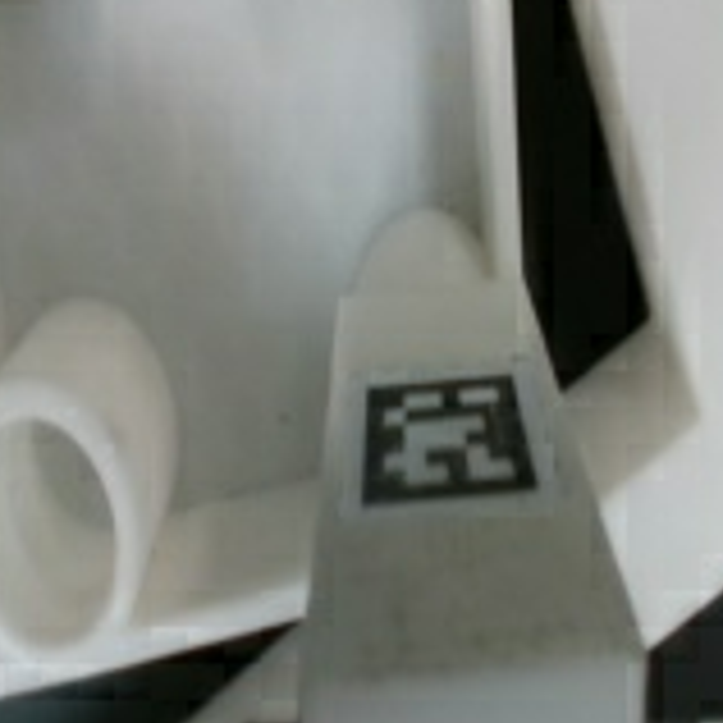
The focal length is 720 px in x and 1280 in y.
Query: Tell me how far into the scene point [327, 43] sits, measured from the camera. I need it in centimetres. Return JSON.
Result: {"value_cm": 13.8}
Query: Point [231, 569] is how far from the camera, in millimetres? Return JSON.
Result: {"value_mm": 143}
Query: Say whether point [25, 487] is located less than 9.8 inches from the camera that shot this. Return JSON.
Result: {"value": true}
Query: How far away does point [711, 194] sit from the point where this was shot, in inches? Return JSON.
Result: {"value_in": 4.5}
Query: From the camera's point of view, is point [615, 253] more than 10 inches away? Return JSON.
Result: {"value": false}
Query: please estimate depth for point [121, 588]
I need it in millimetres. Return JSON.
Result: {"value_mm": 139}
